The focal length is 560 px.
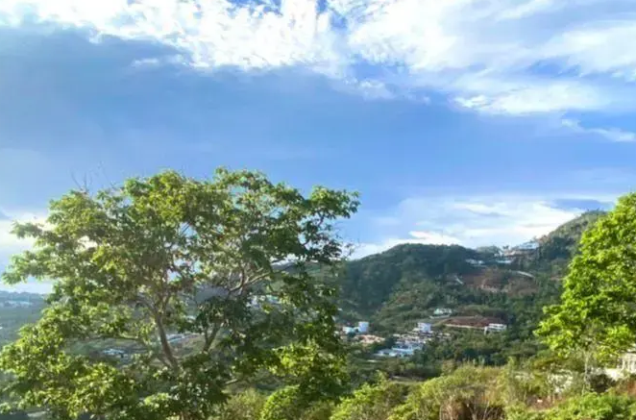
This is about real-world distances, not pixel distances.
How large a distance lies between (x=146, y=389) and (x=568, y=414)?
41.1 feet

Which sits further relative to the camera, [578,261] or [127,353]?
[578,261]

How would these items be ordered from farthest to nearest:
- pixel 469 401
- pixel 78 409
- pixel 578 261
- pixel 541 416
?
1. pixel 469 401
2. pixel 541 416
3. pixel 578 261
4. pixel 78 409

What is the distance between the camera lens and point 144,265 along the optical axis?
10.3 meters

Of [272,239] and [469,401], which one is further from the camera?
[469,401]

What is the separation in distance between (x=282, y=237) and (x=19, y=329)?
4919mm

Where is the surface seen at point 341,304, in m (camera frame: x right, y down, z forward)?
(0.48, 1.94, 11.01)

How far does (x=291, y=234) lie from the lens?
1010 centimetres

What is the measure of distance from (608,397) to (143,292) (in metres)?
14.3

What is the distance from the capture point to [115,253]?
987cm

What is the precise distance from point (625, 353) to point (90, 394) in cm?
1217

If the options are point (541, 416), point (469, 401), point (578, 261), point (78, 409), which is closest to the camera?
point (78, 409)

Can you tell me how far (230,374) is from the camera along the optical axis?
963cm

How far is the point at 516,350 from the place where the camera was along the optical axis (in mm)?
60240

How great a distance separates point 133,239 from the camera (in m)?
9.93

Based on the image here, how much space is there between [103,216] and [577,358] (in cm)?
2358

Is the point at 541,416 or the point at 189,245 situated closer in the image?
the point at 189,245

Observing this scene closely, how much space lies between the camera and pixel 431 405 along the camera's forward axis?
2641 centimetres

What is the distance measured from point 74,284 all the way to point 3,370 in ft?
6.12

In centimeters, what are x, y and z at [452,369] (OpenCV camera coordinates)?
(885, 1061, 3533)

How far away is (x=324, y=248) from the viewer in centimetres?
1044

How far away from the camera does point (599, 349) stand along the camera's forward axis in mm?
13599

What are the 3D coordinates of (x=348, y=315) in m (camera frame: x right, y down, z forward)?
(0.62, 2.17, 10.99)
